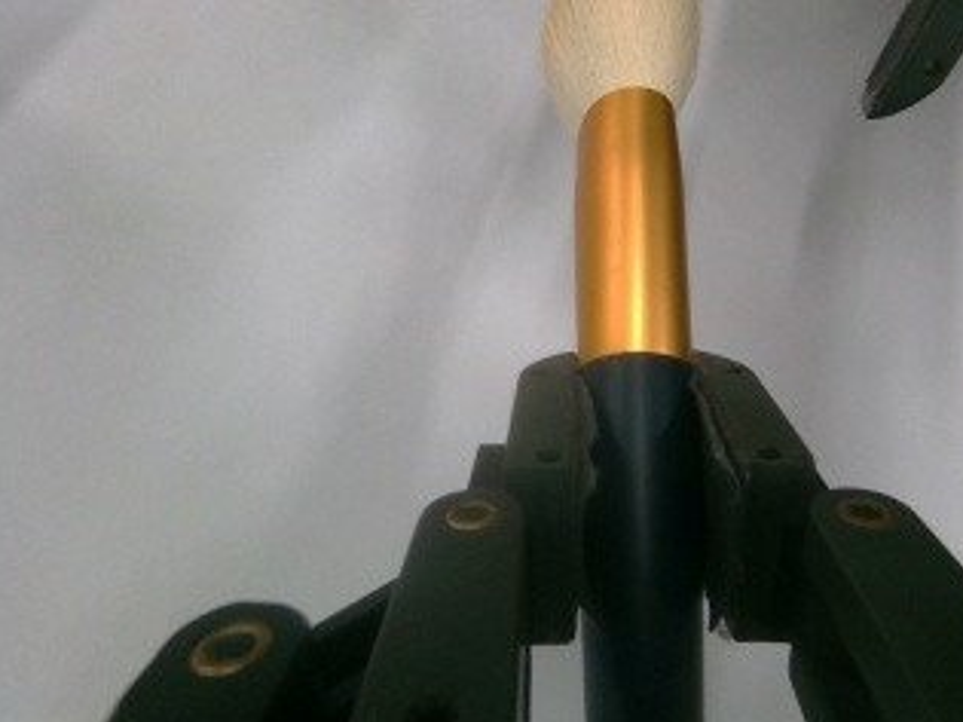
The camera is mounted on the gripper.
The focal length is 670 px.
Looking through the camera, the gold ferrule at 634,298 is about 8.3 cm away.
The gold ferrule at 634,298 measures 1.4 cm across.
